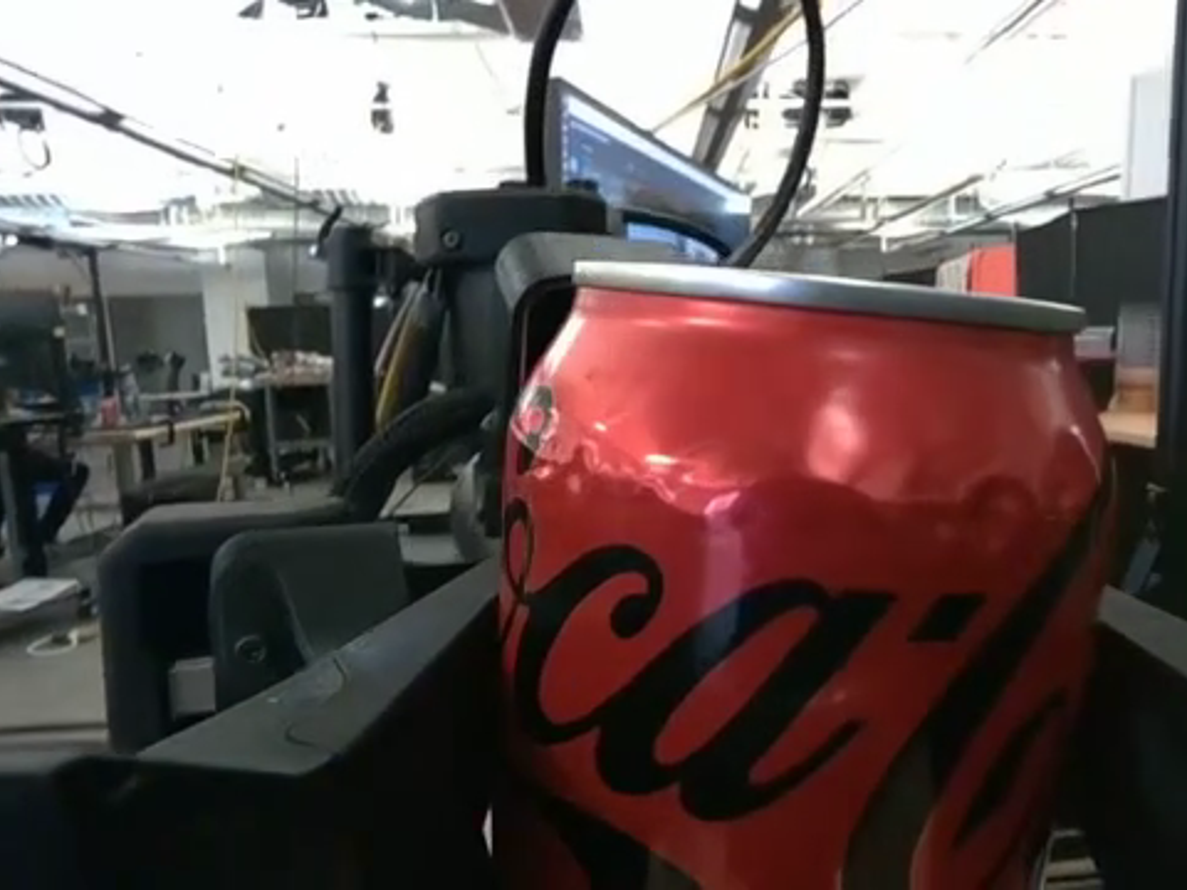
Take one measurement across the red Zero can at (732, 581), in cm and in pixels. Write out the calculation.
True size ≈ 5.6 cm
Edge pixels: (506, 574), (1099, 594)
Size in pixels = sqrt((1099 - 506)^2 + (594 - 574)^2) = 593 px
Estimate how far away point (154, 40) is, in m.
4.024
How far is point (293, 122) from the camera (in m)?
4.597
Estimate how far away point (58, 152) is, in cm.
449.8
